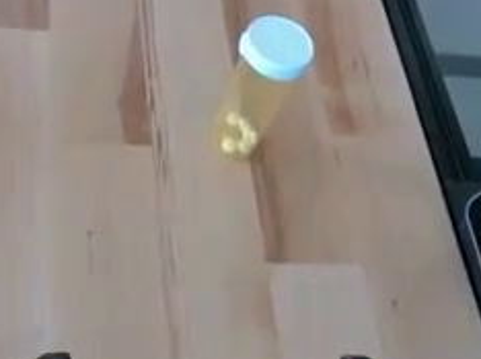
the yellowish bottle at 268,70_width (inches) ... 0.9
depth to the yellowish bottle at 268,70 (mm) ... 248
